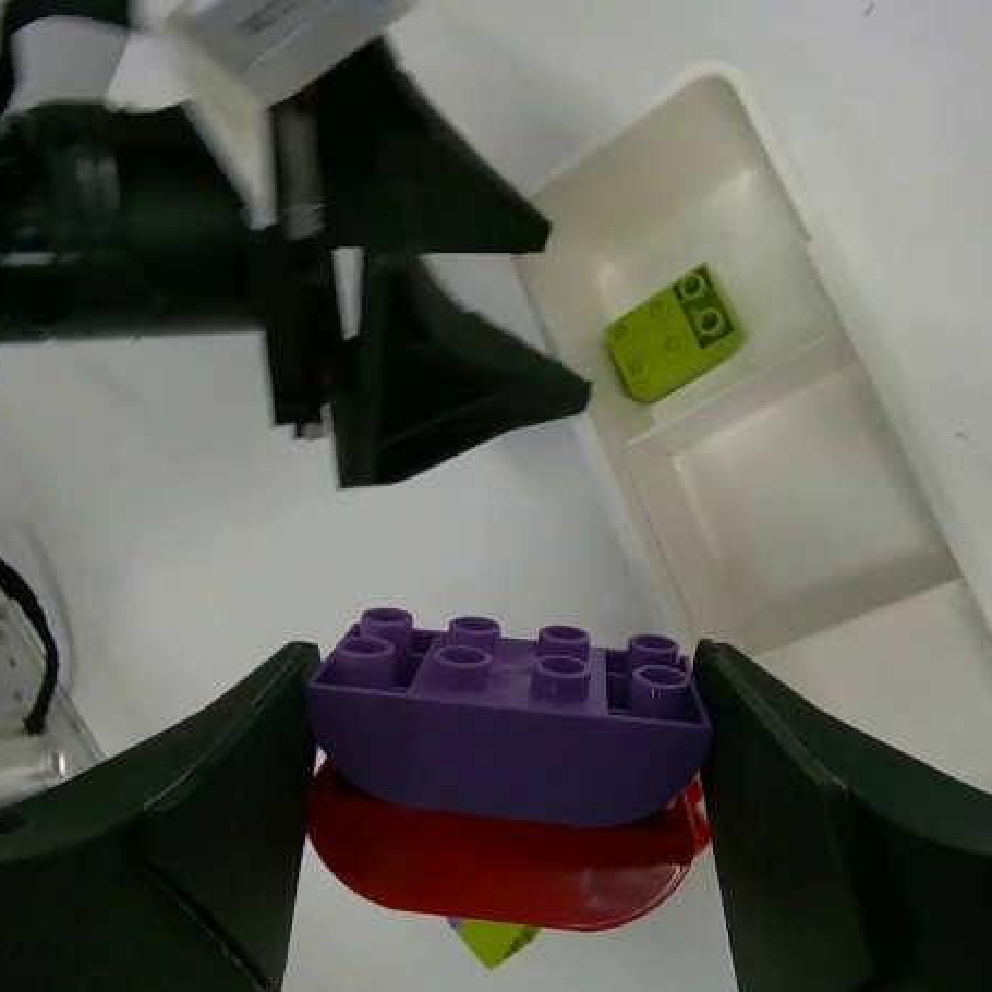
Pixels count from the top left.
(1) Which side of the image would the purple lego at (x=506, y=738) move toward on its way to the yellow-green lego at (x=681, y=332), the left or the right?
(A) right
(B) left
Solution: A
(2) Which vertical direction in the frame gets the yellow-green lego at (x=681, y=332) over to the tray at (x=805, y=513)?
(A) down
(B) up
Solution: A
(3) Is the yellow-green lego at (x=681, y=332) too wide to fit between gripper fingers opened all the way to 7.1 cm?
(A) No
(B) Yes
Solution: A
